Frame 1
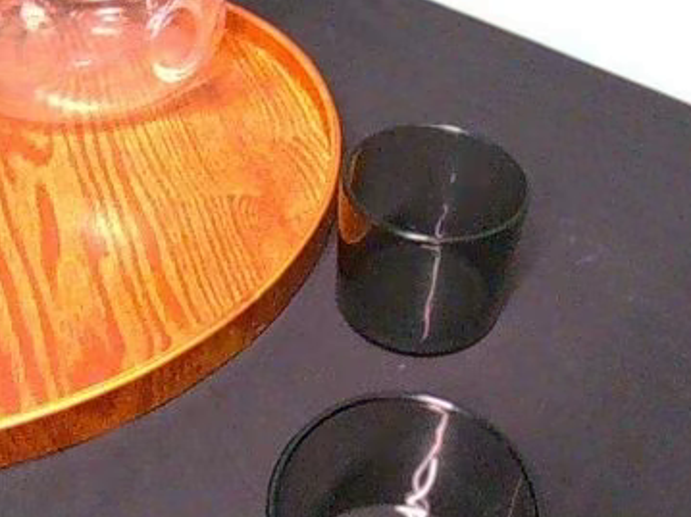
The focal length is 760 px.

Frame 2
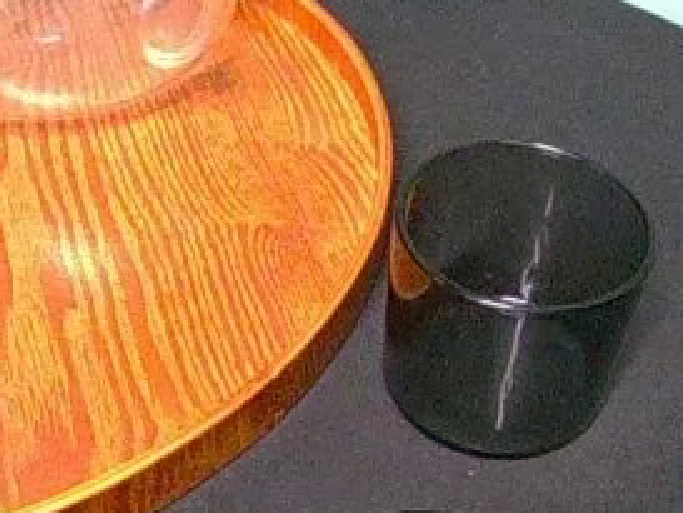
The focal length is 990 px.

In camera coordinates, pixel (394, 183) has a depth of 335 millimeters.
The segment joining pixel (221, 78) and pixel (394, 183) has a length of 93 millimeters.
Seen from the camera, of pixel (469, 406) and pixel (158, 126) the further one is pixel (158, 126).
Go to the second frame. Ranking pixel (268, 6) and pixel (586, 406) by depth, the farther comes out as pixel (268, 6).
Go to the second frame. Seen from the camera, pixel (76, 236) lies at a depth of 322 millimeters.
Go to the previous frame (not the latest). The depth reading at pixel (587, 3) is 436 millimeters.
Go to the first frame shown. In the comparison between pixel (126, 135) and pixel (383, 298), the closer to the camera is pixel (383, 298).
